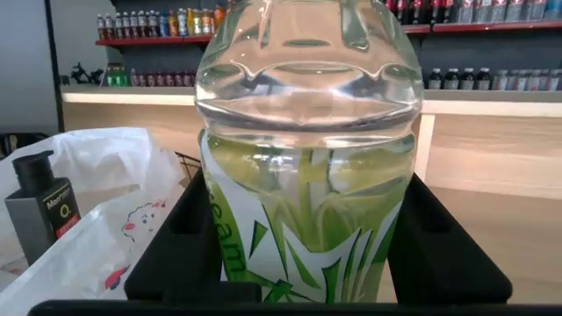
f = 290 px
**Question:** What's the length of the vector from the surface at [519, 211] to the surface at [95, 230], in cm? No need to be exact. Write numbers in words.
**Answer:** sixty centimetres

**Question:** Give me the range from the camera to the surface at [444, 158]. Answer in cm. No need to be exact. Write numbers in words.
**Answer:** fifty-two centimetres

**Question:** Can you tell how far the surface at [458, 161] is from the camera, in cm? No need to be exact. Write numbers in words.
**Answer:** fifty-two centimetres

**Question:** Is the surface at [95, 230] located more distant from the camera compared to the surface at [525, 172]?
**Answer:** no

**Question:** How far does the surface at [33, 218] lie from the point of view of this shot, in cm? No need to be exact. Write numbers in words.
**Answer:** thirty-two centimetres

